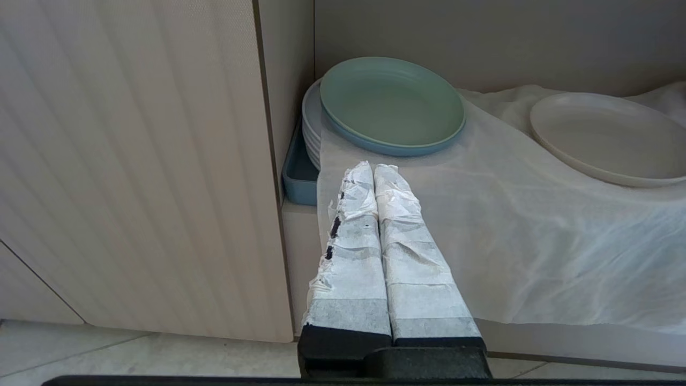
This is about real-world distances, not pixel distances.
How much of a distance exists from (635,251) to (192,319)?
0.62 metres

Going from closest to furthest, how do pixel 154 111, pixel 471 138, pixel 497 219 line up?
pixel 154 111
pixel 497 219
pixel 471 138

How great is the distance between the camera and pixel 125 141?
313 millimetres

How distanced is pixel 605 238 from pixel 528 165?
0.12m

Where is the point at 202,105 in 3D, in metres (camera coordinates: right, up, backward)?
(-0.115, 0.075, -0.285)

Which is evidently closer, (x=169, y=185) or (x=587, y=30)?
(x=169, y=185)

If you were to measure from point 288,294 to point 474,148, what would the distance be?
0.32 metres

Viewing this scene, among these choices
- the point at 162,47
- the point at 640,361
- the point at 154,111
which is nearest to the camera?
the point at 162,47

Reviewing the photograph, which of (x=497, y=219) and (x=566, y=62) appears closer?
(x=497, y=219)

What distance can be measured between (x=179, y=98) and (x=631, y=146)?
1.743ft

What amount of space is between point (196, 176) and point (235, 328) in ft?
1.10

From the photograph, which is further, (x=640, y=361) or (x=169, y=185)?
(x=640, y=361)

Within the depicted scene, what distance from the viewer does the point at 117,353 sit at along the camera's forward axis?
0.62m

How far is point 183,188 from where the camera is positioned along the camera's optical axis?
35.2 centimetres

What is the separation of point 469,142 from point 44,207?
49.1 centimetres

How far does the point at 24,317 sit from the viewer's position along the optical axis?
1.867 feet

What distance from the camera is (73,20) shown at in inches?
9.48

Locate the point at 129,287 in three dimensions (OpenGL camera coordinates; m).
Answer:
(-0.301, -0.128, -0.488)

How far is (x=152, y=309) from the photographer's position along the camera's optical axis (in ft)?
1.75

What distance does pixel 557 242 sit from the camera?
1.279 feet

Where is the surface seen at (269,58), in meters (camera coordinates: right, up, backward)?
(-0.059, 0.111, -0.280)

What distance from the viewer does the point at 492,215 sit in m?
0.39

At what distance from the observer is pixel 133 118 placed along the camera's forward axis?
0.30 m
